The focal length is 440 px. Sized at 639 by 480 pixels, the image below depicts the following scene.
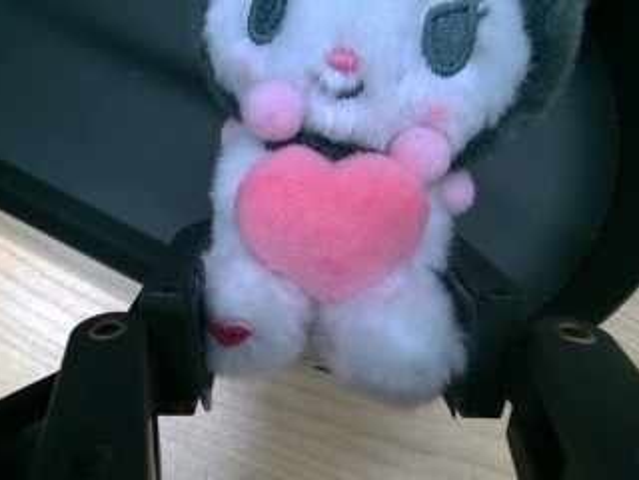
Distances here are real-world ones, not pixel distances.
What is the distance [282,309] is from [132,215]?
9.4 cm

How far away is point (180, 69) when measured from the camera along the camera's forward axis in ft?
0.485

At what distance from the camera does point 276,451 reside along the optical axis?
14.1 centimetres

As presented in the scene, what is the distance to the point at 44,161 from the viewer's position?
144mm

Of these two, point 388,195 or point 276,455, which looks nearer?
point 388,195

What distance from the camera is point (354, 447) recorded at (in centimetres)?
14.2

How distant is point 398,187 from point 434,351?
0.089 feet

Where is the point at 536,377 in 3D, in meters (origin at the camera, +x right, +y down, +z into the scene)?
(0.033, 0.021, 0.069)

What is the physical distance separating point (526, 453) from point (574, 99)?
125 mm

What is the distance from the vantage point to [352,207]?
6.9 cm

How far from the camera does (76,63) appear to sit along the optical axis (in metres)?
0.147

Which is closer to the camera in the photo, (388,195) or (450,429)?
(388,195)

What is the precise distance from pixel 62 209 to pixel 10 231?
0.069 feet

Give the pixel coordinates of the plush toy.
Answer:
[336,201]

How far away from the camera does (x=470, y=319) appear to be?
0.260 ft

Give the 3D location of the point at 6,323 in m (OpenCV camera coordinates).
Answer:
(-0.108, 0.029, 0.140)

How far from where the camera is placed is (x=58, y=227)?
0.432 feet
